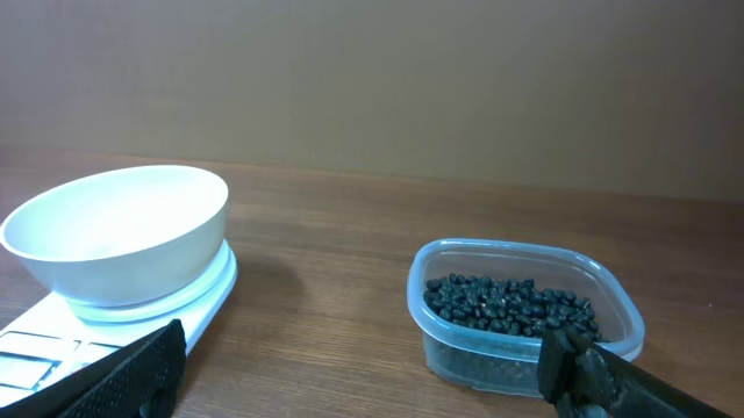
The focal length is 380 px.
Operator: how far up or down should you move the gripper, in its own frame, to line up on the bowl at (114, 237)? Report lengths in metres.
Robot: Down: 0.111 m.
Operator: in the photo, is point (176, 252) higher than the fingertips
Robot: Yes.
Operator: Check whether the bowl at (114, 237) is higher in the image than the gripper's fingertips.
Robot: Yes.
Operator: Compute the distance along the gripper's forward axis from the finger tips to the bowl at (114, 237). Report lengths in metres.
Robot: 0.256 m.
